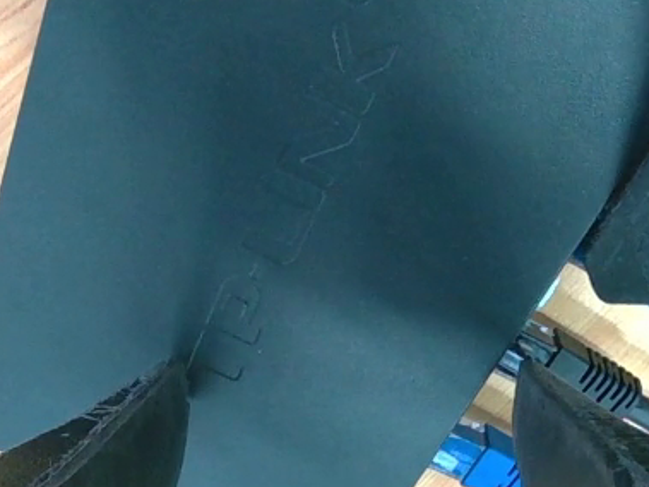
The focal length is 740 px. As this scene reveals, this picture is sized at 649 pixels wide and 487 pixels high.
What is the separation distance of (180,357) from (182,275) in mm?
19

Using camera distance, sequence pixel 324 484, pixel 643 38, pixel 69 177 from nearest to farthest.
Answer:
pixel 643 38 < pixel 69 177 < pixel 324 484

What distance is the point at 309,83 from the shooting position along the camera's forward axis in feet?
0.409

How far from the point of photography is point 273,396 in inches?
5.94

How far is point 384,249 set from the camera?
135 millimetres

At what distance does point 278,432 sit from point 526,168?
0.243 feet

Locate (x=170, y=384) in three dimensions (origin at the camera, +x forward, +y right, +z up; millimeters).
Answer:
(130, -27, -25)

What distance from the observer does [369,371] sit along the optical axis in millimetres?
146

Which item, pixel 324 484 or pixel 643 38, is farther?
pixel 324 484

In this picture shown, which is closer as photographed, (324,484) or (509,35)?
(509,35)

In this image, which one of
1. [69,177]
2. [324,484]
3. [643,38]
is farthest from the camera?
[324,484]

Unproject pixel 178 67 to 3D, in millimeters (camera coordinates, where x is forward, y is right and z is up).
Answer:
(127, -24, 29)

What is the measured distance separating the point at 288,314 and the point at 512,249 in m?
0.044

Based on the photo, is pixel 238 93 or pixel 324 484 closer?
pixel 238 93

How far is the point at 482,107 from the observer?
12.2cm

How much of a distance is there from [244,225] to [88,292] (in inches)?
1.40

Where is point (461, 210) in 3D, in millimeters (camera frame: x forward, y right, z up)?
(130, 24, 6)

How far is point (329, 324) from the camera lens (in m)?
0.143

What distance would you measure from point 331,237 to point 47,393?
0.072 meters

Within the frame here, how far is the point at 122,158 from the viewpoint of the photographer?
134 millimetres

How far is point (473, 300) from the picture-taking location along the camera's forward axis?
138 mm

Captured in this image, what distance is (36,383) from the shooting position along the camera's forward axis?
6.18 inches
